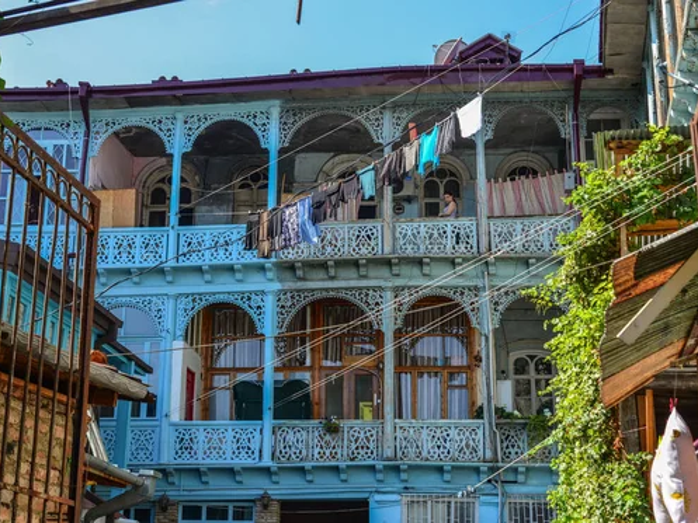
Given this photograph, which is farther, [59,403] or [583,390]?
[583,390]

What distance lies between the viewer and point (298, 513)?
22.3 meters

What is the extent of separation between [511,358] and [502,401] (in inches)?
48.6

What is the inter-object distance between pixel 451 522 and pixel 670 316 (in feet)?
45.4

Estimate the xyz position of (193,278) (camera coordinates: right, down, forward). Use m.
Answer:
(-2.90, 0.31, 21.95)

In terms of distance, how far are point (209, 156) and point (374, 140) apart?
4127 millimetres

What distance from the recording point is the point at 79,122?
2287 centimetres

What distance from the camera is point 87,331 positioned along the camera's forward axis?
23.6ft

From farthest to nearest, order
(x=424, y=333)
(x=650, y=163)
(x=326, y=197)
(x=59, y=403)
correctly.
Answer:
(x=424, y=333) → (x=326, y=197) → (x=650, y=163) → (x=59, y=403)

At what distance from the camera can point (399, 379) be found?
22.6 m

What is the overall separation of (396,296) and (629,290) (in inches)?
566

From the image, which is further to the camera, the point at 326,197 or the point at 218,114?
the point at 218,114

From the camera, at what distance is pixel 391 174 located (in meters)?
18.6

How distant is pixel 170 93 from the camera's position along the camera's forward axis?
2241cm

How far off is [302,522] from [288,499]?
1.52 meters

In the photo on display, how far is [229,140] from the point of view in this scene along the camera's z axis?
959 inches

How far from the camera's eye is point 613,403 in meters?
9.52

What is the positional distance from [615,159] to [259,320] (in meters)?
9.73

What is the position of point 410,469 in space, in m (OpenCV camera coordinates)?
(1.08, 3.63, 20.69)

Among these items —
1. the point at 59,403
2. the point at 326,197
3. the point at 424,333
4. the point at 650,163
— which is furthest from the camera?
the point at 424,333

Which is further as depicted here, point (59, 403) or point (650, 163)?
point (650, 163)

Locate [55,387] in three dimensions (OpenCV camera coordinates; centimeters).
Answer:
(-169, 73, 679)

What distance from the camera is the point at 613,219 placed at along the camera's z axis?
503 inches
